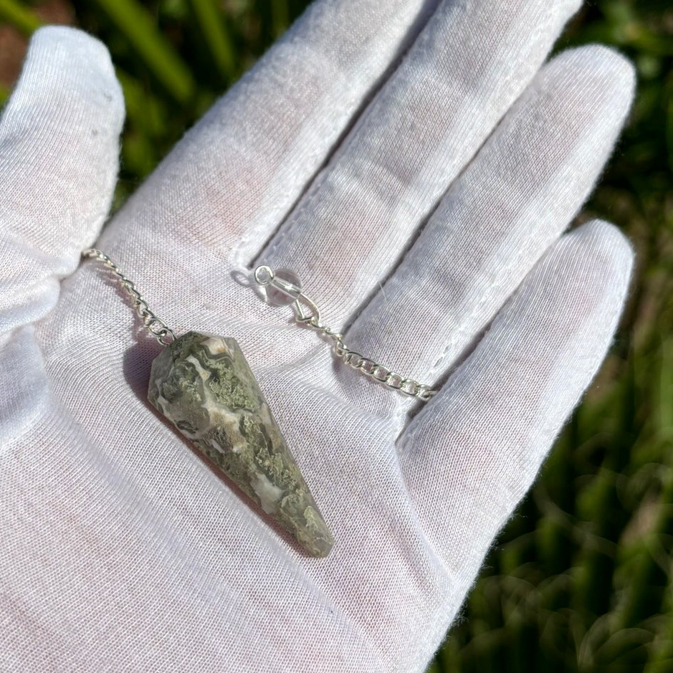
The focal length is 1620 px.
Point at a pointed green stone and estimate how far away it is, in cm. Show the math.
Position in the image: (234, 431)
Opposite edges: (170, 345), (325, 552)
Apparent size = √((325 − 170)² + (552 − 345)²) = 259 px
Physical size ≈ 4.2 cm
Depth = focal length × physical size / apparent size = 1620 × 4.2 / 259 = 26.3 cm
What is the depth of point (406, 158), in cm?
29.4
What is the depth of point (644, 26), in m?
0.370
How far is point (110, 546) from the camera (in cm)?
25.5
